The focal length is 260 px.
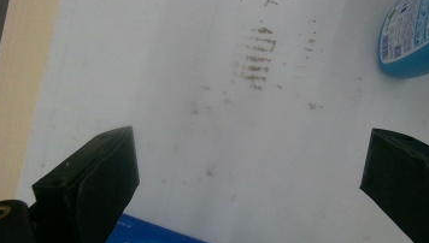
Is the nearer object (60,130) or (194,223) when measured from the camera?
(194,223)

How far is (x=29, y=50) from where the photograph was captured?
368mm

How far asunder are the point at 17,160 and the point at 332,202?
0.418 metres

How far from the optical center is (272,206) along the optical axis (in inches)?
11.97

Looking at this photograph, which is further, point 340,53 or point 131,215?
point 131,215

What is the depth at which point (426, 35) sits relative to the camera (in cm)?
20.5

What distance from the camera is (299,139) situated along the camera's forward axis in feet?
0.983

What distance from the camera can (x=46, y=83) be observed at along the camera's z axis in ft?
1.146

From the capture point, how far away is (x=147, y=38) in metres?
0.328

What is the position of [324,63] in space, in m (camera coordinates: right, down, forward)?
(0.126, -0.067, 0.296)

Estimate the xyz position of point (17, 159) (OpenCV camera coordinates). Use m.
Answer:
(-0.273, 0.053, 0.370)

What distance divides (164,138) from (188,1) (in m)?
0.167

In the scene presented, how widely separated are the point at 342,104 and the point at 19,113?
42.3cm

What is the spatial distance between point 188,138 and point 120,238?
13.1cm

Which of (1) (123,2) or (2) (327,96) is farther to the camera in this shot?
(1) (123,2)

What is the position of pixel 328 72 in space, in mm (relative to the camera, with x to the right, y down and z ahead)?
(130, -56, 295)

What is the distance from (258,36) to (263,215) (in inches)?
8.35

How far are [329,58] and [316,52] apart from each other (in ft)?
0.054

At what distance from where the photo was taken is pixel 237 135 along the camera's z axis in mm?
310

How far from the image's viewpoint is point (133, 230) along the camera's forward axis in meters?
0.299

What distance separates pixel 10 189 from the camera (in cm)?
37.0
